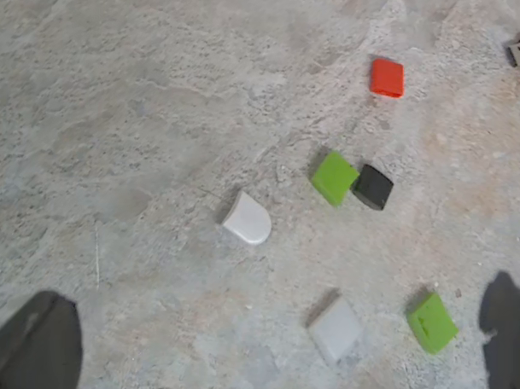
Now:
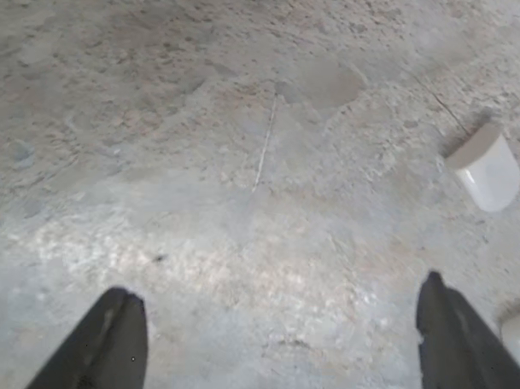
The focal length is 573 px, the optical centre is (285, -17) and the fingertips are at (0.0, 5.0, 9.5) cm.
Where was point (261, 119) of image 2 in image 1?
[90, 240]
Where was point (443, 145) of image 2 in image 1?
[216, 216]
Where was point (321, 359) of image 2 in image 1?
out of view
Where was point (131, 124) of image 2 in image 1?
[7, 270]
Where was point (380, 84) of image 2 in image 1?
[160, 193]
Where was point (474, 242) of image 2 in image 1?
[263, 273]
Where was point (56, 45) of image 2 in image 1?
out of view
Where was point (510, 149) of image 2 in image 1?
[256, 201]
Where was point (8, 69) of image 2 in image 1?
out of view
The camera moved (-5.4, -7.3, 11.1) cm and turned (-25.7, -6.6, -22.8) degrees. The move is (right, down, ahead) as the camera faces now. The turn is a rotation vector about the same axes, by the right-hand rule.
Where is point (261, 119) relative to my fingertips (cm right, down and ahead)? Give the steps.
In image 1: (90, 240)
Lens distortion: small, but non-square pixels can throw off triangulation
Estimated depth ~ 13.6 cm
Right of the camera ~ -0.6 cm
Down from the camera ~ 3.0 cm
Offset = (right, down, depth) - fingertips = (-0.6, 3.0, 13.6) - (0.0, 5.0, 9.5) = (-0.6, -2.0, 4.1) cm
Would the fingertips close on that exact spot? no
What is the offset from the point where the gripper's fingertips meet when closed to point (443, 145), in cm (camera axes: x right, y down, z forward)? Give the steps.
In image 1: (216, 216)
Lens distortion: small
Corrected for the turn = (216, 216) rotated by (25.7, 6.6, 22.8) degrees = (254, -76)
Disparity in y = -76 - 145 = -221 px
Pixels from centre = -76 - (-17) = -59 px
Depth = (focal length * move down - pixels from centre * move ahead) / disparity = (573 * (-7.3) - (-59) * 11.1) / (-221) = (-4182.9 - (-654.9)) / (-221) = -3528 / (-221) = 16.0 cm
Right of the camera ~ 4.4 cm
Down from the camera ~ 4.2 cm
Offset = (right, down, depth) - fingertips = (4.4, 4.2, 16.0) - (0.0, 5.0, 9.5) = (4.4, -0.8, 6.5) cm
Would the fingertips close on that exact spot? no
